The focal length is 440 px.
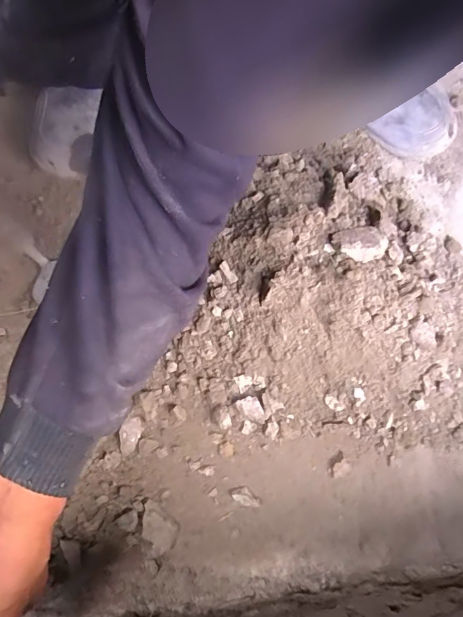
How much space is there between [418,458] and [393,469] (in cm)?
3.1

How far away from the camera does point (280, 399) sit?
18.36 inches

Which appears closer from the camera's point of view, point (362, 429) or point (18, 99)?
point (362, 429)

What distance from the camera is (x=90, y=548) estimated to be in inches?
17.66

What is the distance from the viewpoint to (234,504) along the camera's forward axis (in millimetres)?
466

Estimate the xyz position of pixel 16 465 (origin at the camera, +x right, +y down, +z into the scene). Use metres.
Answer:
(-0.144, 0.105, 0.294)

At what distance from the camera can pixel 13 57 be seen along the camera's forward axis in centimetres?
34.2

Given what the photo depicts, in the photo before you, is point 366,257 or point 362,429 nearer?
point 366,257

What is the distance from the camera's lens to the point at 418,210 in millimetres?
555

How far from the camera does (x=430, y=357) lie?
456mm

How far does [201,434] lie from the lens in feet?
1.600

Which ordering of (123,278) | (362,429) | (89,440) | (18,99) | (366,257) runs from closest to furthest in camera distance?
(123,278), (89,440), (366,257), (362,429), (18,99)

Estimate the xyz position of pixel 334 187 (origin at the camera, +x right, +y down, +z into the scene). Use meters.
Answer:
(0.112, -0.132, 0.479)

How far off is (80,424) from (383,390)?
321 millimetres

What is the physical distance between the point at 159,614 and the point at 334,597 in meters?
0.170

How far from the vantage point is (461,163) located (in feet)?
1.878

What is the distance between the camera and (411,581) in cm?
43.8

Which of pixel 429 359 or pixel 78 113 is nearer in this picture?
pixel 429 359

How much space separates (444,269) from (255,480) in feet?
1.081

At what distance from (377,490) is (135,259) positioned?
0.377m

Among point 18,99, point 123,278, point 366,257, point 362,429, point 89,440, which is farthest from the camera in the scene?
point 18,99

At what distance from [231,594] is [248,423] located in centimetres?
16.9

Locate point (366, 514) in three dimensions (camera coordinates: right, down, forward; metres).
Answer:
(0.145, 0.221, 0.470)
